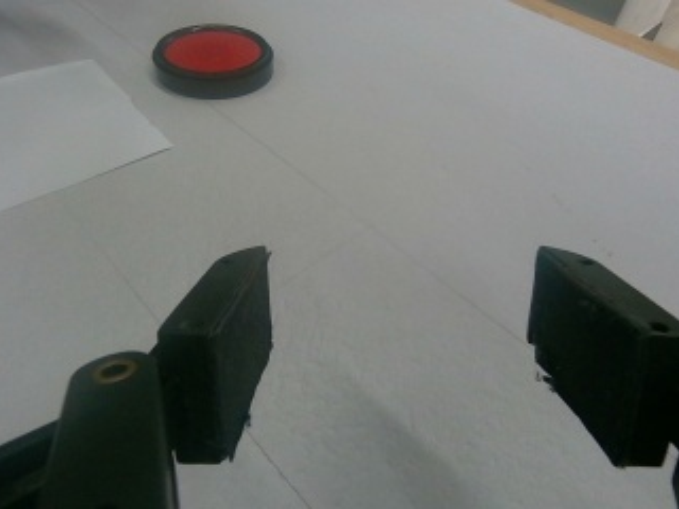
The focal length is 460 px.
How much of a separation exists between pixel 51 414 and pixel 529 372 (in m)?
0.155

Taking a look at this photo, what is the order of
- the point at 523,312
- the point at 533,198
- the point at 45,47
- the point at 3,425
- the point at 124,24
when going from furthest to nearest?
1. the point at 124,24
2. the point at 45,47
3. the point at 533,198
4. the point at 523,312
5. the point at 3,425

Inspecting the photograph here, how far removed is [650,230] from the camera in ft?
0.693

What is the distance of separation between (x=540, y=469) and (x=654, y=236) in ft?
0.441

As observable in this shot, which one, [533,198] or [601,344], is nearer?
[601,344]

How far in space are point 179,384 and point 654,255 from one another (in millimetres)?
212

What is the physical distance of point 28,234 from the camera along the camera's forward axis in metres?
0.189

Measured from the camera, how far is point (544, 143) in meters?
0.253

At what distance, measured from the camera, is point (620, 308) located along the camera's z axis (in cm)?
6.9

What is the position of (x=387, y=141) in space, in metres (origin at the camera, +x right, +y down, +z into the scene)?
(0.026, -0.061, 0.245)

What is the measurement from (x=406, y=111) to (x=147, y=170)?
0.144 meters

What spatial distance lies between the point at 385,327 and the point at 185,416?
0.106m

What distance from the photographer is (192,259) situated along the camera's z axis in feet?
0.607

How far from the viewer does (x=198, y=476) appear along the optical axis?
13.3cm

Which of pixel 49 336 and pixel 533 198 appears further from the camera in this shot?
pixel 533 198

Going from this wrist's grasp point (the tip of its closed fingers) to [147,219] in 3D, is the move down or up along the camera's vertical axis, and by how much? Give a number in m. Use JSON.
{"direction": "up", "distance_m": 0.021}

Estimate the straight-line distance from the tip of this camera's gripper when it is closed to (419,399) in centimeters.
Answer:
5.8

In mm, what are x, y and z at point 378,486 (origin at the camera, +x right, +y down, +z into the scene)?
(12, 67, 133)

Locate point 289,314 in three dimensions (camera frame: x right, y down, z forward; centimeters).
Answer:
(-1.8, 2.2, 17.1)

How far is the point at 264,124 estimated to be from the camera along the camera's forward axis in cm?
24.9

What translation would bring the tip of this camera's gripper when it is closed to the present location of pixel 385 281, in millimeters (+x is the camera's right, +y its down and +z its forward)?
(4, 4, 71)

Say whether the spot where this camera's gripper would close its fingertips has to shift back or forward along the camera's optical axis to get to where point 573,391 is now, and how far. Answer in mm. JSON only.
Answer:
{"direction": "back", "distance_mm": 32}

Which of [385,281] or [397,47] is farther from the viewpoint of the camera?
[397,47]

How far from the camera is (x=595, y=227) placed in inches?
8.29

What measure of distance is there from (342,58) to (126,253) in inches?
7.73

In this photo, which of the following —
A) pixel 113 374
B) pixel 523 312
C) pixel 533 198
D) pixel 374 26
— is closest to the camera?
pixel 113 374

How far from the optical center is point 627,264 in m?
0.196
